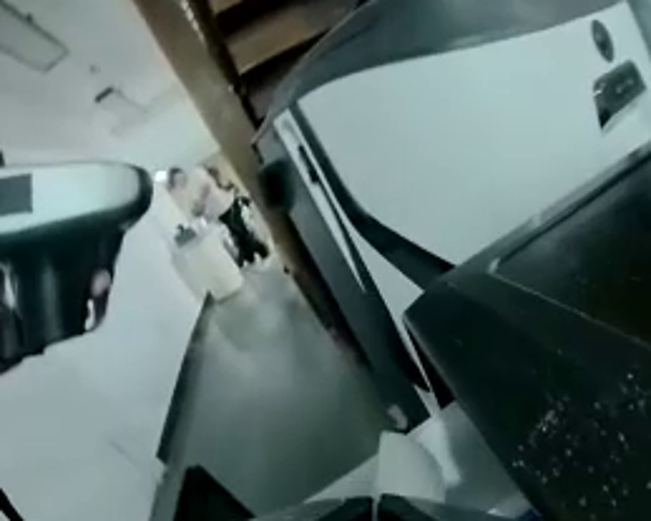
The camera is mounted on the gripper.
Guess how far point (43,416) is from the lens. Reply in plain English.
It's roughly 1.52 m from the lens.
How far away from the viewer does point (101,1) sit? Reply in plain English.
Maybe 2.22 m.
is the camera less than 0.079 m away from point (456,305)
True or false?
false
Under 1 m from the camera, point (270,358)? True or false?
false
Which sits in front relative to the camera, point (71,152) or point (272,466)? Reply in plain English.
Pretty sure it's point (272,466).
